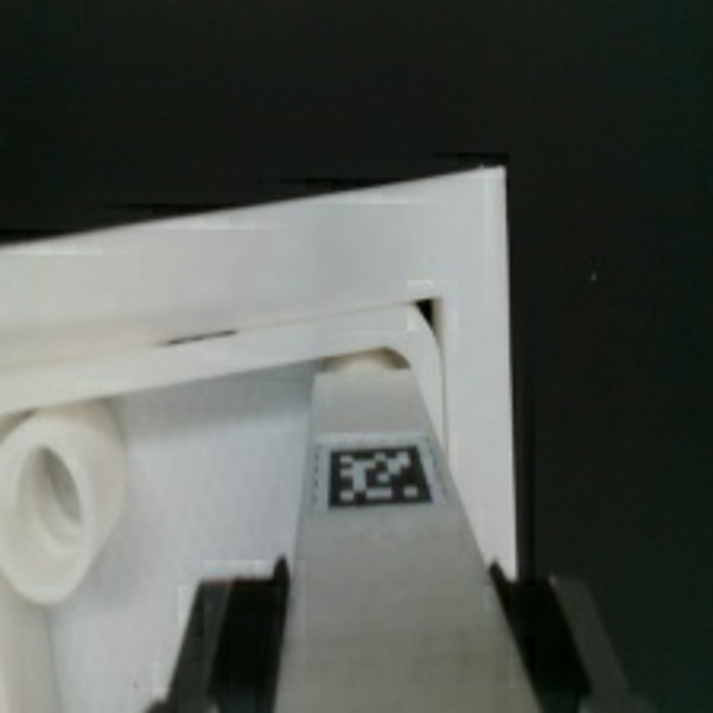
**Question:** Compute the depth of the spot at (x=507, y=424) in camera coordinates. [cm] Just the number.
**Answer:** 16.3

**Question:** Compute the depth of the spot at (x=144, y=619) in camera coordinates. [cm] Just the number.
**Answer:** 19.2

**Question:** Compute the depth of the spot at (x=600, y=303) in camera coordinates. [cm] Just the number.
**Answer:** 18.7

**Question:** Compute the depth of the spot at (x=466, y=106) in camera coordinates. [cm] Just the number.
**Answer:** 17.9

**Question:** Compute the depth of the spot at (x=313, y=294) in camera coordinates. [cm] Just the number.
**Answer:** 15.8

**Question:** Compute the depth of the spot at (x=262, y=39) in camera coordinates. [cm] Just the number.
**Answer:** 17.5

